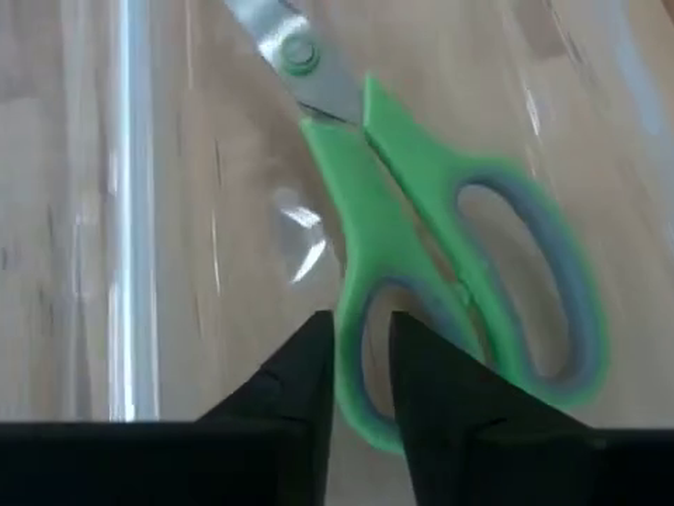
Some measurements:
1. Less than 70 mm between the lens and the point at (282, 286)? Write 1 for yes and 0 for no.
0
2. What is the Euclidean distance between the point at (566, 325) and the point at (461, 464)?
Just about 97 mm.
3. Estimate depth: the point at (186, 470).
The camera is 34 mm from the point at (186, 470).
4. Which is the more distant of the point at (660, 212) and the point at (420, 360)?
That's the point at (660, 212).
